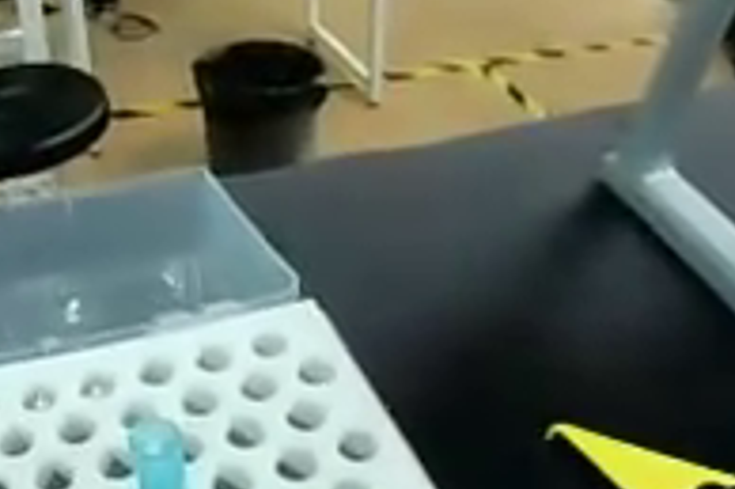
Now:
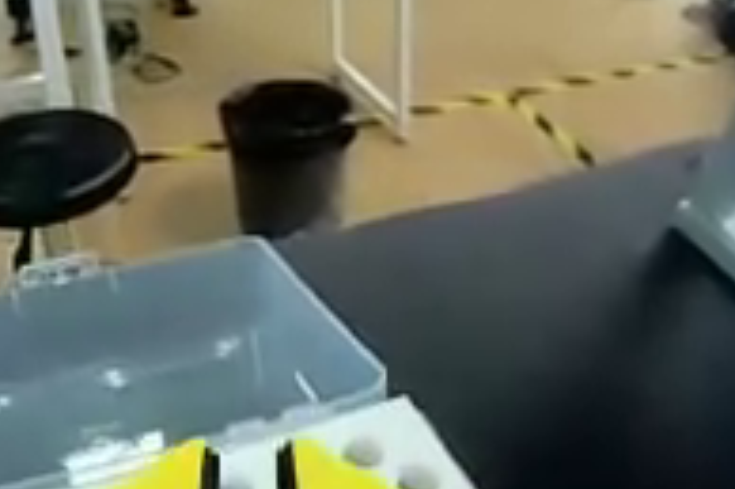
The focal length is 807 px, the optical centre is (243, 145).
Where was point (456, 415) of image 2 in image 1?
[370, 331]
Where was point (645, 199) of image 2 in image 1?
[575, 152]
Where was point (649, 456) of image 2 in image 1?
[555, 383]
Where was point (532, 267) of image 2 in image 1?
[459, 209]
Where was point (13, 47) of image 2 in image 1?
out of view
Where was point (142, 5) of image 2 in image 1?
out of view
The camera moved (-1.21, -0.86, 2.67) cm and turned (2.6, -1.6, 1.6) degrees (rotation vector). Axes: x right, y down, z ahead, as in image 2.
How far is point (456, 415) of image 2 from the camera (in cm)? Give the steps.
Same point in image 1: (370, 331)
Lens distortion: too large to triangulate
Depth ≈ 23.7 cm
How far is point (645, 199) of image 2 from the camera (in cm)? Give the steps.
Same point in image 1: (575, 152)
Lens distortion: too large to triangulate
Depth ≈ 33.3 cm
